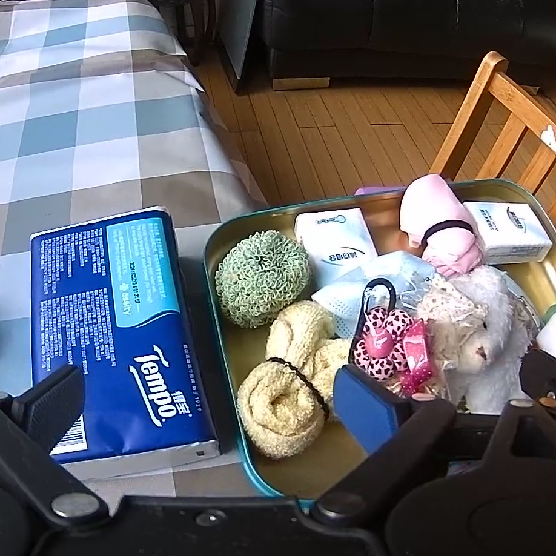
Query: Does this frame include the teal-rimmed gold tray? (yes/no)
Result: Yes.
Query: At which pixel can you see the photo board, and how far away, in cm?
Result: I don't see any photo board in this image.
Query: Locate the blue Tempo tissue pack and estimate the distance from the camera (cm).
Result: x=116, y=320, 25 cm
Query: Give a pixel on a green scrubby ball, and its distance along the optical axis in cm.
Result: x=261, y=278, 27 cm
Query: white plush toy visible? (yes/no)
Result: Yes.
